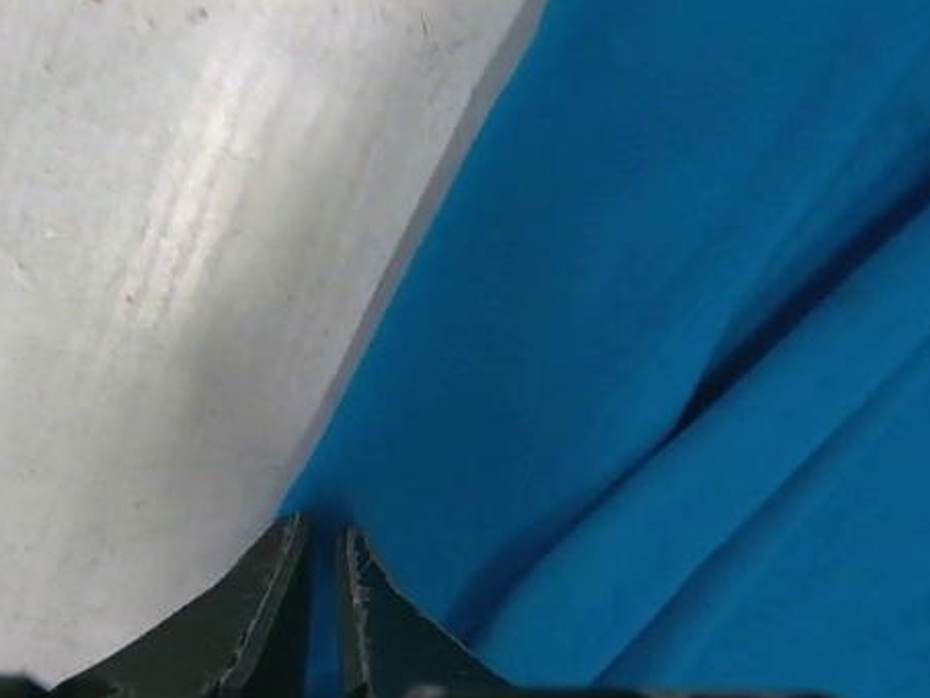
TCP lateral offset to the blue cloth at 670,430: right 6.7 centimetres
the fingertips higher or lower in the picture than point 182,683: higher
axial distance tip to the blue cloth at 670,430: 2.2 centimetres
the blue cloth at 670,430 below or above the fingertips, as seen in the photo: above
